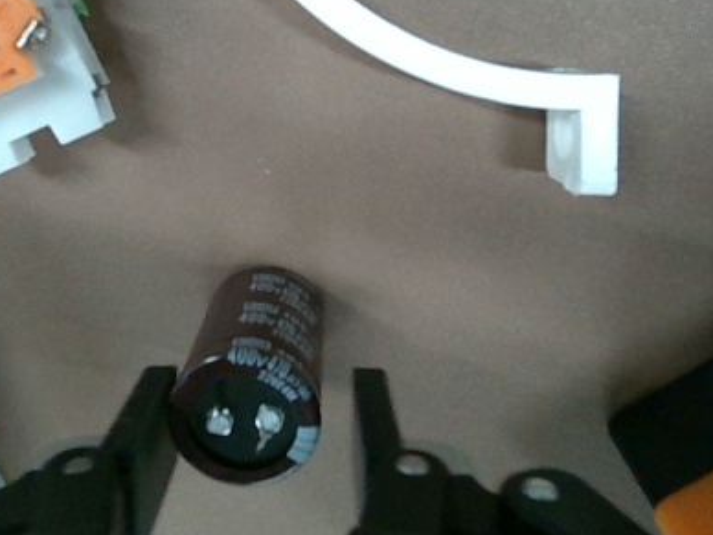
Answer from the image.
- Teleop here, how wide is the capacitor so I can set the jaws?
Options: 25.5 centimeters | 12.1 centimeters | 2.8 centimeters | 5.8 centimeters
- 2.8 centimeters
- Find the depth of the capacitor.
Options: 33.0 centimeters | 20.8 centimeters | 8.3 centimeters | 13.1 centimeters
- 13.1 centimeters
